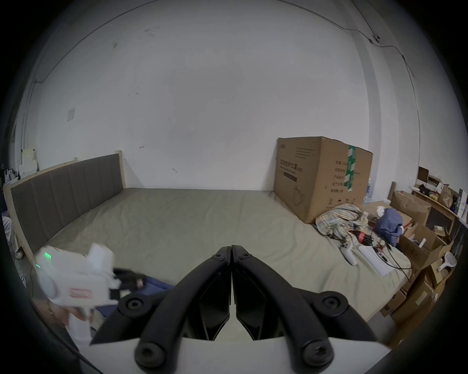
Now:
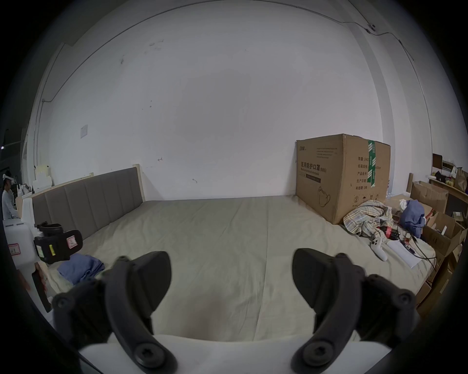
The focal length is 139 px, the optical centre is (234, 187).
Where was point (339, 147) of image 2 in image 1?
[316, 149]
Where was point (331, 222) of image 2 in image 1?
[303, 221]
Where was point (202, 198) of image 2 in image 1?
[181, 188]
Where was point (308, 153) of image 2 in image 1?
[288, 151]
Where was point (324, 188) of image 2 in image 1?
[299, 187]
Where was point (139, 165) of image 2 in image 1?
[121, 152]
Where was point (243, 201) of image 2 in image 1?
[220, 194]
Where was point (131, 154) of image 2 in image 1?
[115, 140]
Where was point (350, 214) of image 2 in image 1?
[323, 215]
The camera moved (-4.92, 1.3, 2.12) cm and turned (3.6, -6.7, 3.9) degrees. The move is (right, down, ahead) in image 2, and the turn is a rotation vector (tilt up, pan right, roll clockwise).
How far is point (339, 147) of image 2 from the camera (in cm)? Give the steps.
Same point in image 1: (316, 149)
Lens distortion: too large to triangulate
Estimated depth ≈ 56.9 cm
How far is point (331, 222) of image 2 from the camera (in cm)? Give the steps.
Same point in image 1: (303, 221)
Lens distortion: too large to triangulate
Estimated depth ≈ 65.2 cm
